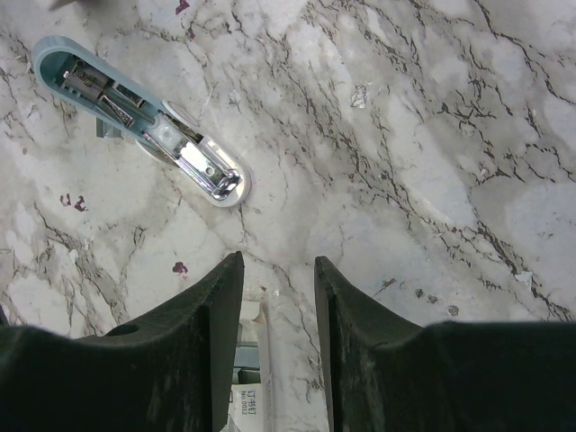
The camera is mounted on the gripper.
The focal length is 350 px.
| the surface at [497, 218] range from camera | 175 mm |
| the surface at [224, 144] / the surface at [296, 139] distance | 42 mm |
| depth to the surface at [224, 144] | 202 mm |
